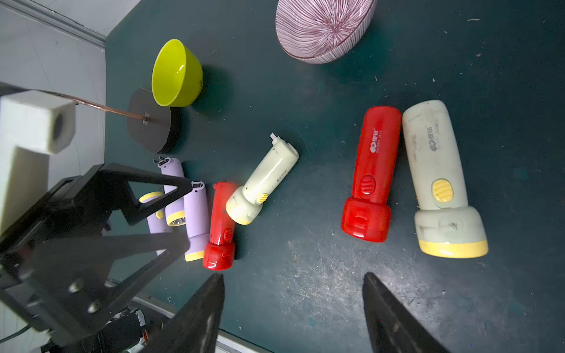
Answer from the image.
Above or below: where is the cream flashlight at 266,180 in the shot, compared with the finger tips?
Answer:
above
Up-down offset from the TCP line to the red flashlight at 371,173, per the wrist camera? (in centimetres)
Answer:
0.3 cm up
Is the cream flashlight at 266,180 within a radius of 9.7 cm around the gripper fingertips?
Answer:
no
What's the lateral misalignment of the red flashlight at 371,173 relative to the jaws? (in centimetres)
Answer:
7.6 cm to the right
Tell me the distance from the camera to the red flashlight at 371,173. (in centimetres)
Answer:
18.8 cm
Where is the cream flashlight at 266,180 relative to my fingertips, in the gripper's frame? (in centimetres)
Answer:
3.1 cm to the left, then 3.6 cm down, then 16.3 cm forward
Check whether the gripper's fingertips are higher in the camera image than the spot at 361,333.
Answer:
yes
